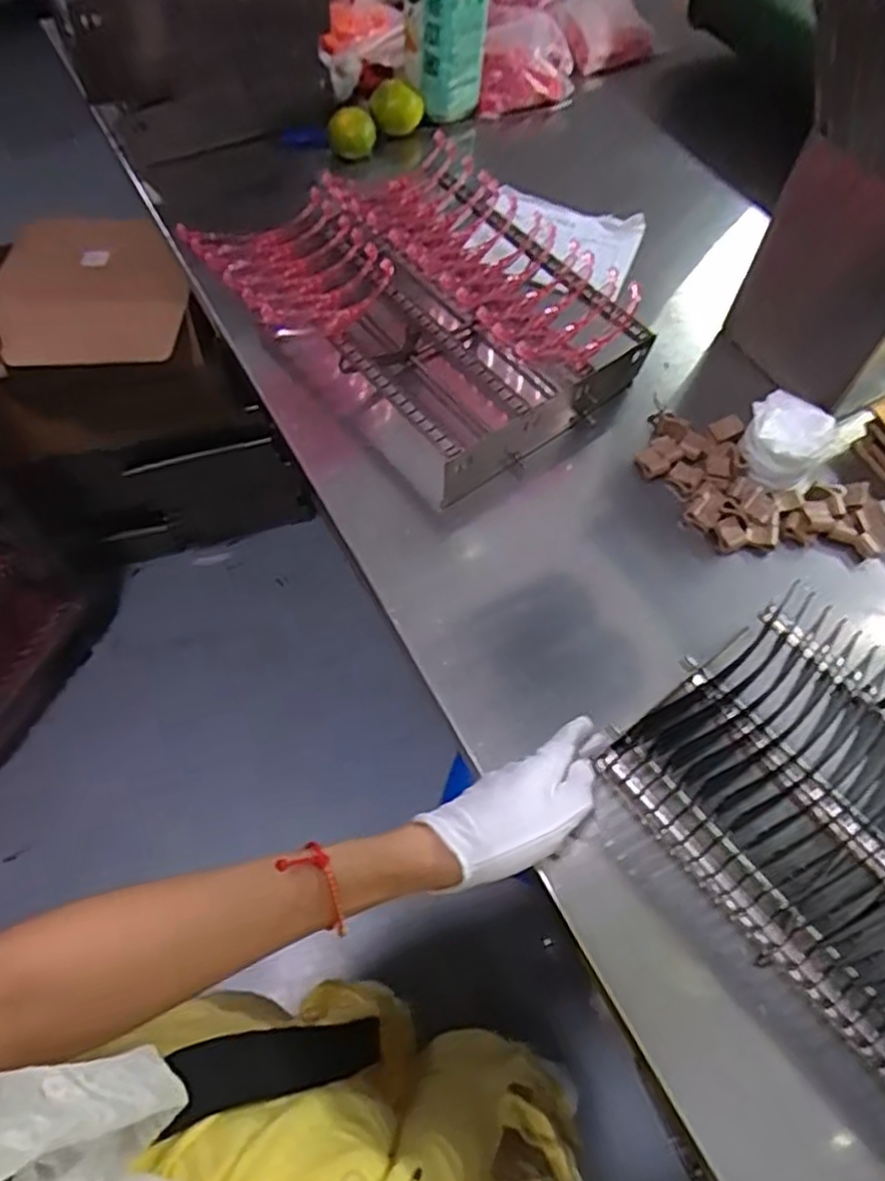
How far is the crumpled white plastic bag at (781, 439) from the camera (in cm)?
63.7
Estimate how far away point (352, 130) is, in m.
0.84
